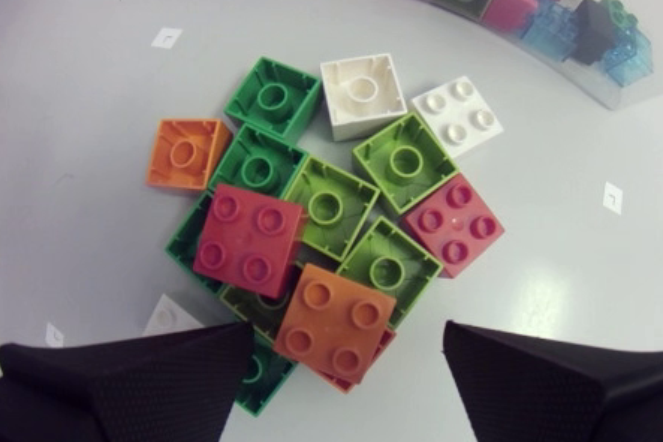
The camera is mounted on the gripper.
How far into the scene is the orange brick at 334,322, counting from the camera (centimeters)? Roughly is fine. 11
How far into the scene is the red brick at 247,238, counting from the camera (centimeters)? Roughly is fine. 11
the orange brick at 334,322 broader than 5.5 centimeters nope
